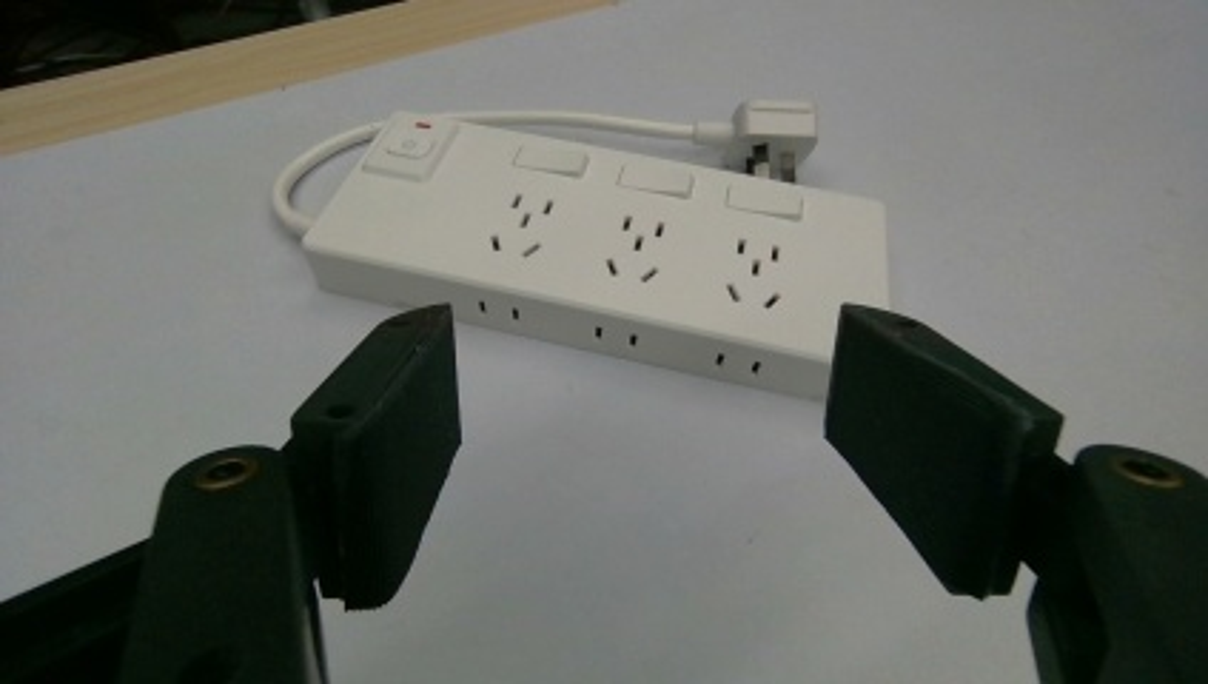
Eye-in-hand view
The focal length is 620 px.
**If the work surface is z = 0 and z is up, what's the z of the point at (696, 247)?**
Approx. 25mm.

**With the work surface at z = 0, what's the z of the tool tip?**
Approx. 101mm.

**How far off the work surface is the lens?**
Approx. 194mm.

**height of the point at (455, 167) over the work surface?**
Approx. 25mm.

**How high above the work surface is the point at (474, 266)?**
Approx. 24mm.

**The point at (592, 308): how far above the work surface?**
Approx. 23mm.

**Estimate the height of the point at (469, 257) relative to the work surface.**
Approx. 24mm.

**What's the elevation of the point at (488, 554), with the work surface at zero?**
Approx. 0mm.

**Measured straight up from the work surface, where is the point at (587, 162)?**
Approx. 25mm.

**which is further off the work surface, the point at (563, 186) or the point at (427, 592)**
The point at (563, 186).

